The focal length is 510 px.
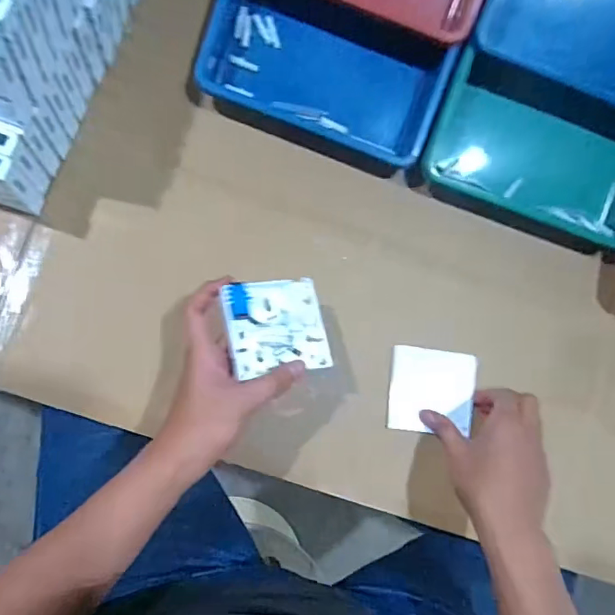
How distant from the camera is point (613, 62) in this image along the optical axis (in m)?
0.596

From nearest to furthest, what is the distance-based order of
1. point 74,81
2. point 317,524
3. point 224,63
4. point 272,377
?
point 272,377 → point 74,81 → point 224,63 → point 317,524

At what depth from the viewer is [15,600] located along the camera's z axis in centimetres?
30.9

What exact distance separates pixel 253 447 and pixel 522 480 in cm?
24.4

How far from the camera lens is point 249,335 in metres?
0.447

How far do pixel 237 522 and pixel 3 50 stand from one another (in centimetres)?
46.2

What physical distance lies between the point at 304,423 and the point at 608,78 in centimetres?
50.4

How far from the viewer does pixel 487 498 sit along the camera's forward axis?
0.427 metres

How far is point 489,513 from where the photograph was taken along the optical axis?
16.54 inches

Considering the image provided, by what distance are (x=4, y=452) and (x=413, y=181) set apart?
107.1cm

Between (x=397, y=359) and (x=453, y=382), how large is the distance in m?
0.064

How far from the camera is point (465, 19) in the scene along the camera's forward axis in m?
0.522

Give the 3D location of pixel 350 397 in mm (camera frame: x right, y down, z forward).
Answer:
(43, 93, 513)

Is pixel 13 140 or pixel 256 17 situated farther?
pixel 256 17

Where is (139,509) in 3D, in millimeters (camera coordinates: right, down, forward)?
(-119, 144, 346)

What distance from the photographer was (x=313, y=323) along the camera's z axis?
1.540 feet

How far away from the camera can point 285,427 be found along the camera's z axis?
49.5 cm

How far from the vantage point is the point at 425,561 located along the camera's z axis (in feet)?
1.837

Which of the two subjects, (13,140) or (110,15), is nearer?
(13,140)

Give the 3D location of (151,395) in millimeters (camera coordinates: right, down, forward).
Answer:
(-153, 87, 485)

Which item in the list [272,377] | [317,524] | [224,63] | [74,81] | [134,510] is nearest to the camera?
[134,510]

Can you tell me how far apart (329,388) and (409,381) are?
0.283 feet
